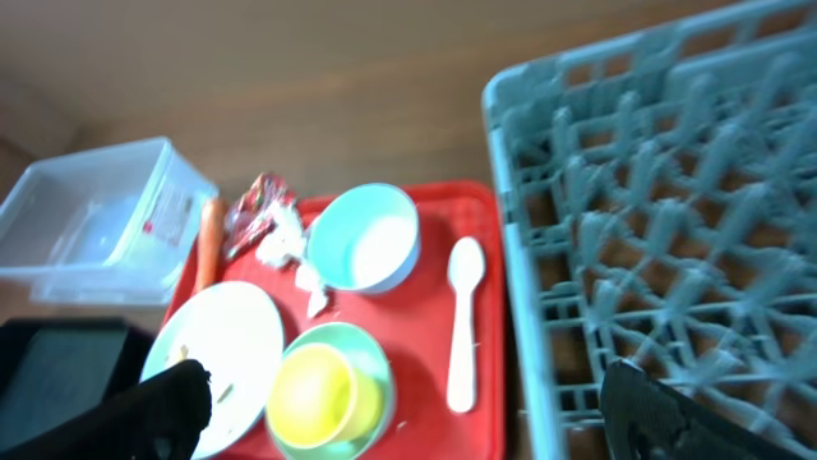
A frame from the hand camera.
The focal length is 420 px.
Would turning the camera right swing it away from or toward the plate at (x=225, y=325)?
Away from
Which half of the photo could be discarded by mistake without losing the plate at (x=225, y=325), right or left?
Right
